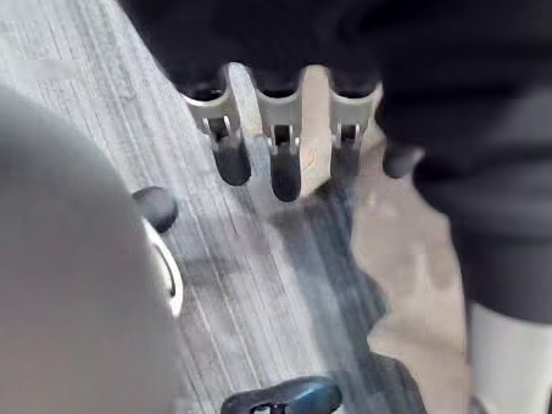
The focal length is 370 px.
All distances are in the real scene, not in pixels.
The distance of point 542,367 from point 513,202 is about 36 mm.
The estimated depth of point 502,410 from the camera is 73 mm.
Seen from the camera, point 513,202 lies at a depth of 57 mm.
